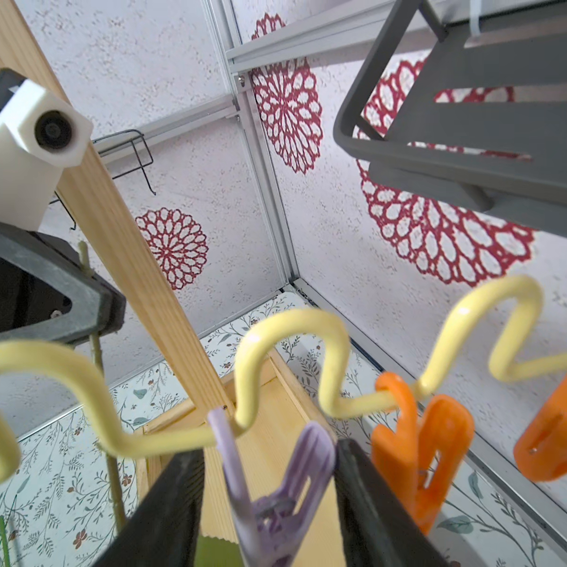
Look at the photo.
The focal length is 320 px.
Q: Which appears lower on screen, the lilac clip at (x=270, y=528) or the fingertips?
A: The lilac clip at (x=270, y=528).
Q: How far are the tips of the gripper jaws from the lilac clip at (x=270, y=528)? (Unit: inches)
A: About 0.6 in.
